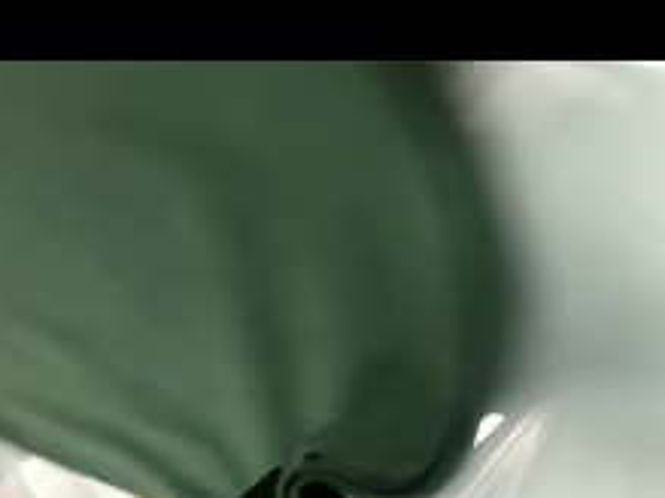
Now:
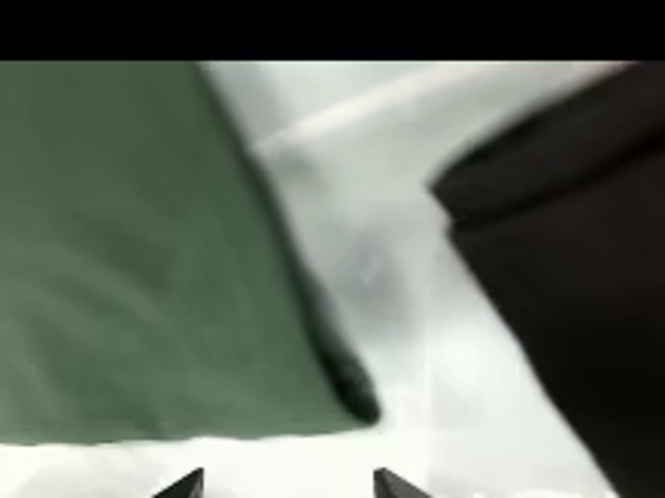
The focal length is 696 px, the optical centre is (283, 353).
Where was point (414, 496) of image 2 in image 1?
on the gripper
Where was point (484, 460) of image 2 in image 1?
out of view
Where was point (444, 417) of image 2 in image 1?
out of view
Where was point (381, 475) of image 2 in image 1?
on the gripper
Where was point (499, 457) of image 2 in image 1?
out of view
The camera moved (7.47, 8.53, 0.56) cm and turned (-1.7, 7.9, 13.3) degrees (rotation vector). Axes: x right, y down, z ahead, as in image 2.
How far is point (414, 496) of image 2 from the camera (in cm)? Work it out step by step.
Same point in image 1: it moves with the camera, so can't triangulate
Estimated depth ≈ 17.2 cm
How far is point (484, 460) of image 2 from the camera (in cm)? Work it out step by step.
Same point in image 1: out of view, so can't triangulate
Estimated depth ≈ 21.6 cm
